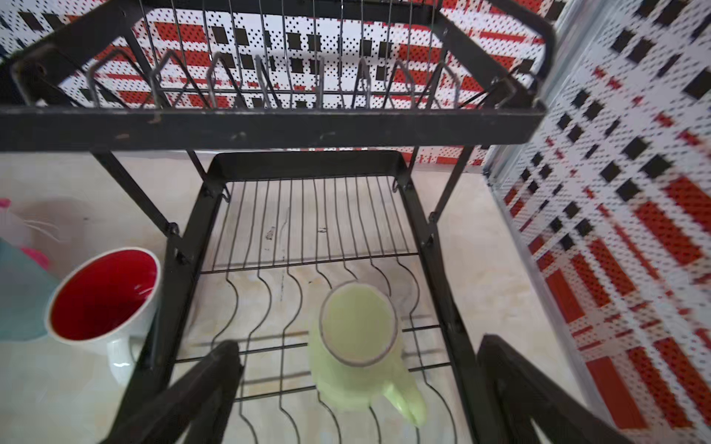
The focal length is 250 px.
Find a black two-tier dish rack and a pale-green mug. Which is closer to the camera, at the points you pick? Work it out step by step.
Black two-tier dish rack: at (269, 127), depth ≈ 11.5 cm
Pale-green mug: at (358, 338), depth ≈ 17.2 cm
Depths: 11.5 < 17.2
Closer to the camera: black two-tier dish rack
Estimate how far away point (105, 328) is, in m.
0.24
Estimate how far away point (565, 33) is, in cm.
35.2
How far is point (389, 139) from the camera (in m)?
0.13
